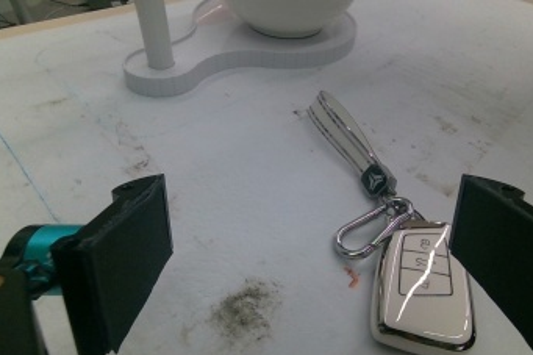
Along its longest axis, how long is the carabiner clip?
Probably 4.7 centimeters.
What's the z-distance of the carabiner clip from the camera?
17.9 centimeters, roughly.
What distance separates the carabiner clip seen at x=396, y=207 from the white key fob seen at x=424, y=324?
Approximately 6.2 centimeters.
